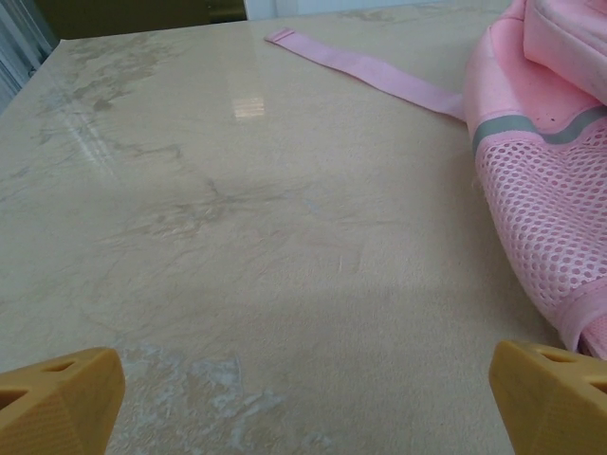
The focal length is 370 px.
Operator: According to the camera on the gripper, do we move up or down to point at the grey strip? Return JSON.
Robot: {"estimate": "up"}
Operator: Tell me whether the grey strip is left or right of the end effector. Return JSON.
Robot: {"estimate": "right"}
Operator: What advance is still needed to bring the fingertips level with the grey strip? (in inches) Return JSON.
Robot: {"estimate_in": 4.2}
